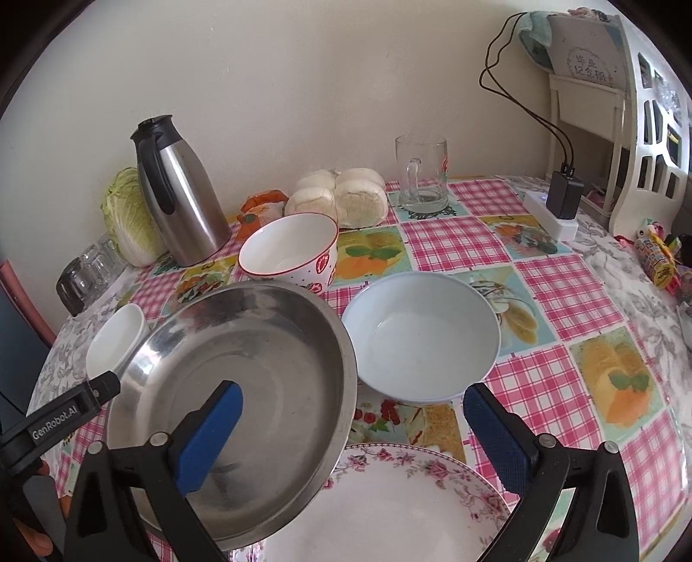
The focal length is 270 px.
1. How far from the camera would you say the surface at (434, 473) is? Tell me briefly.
Around 14.1 cm.
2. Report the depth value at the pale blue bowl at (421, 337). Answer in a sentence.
It's about 20.8 cm away.
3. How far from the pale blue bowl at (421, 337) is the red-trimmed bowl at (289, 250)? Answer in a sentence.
That's roughly 20.7 cm.
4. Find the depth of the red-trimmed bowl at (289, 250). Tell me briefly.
33.1 cm from the camera.
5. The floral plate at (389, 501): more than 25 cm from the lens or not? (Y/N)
N
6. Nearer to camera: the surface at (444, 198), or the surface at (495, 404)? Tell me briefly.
The surface at (495, 404), I think.
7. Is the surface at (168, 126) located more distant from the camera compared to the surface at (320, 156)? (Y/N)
N
